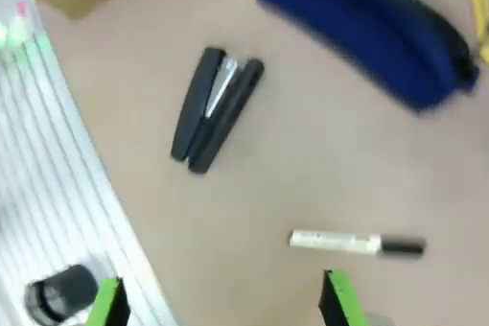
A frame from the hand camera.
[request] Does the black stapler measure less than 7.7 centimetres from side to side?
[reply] yes
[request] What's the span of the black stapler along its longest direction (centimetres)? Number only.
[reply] 10.8
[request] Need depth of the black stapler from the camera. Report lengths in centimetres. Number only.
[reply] 31.5
